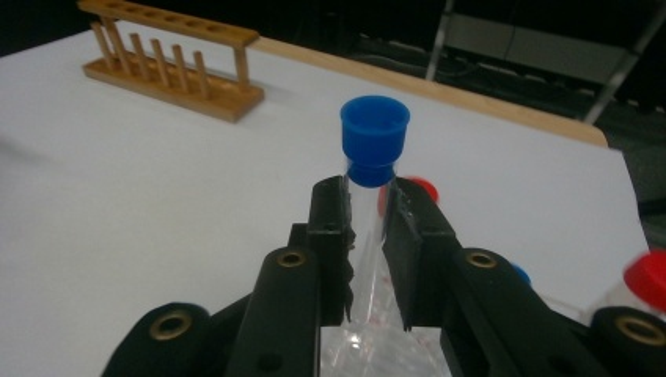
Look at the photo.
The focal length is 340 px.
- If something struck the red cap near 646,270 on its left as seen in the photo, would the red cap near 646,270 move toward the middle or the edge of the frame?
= the edge
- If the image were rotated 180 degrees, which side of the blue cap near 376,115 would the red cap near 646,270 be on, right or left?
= left
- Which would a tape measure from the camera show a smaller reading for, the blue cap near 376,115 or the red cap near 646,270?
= the blue cap
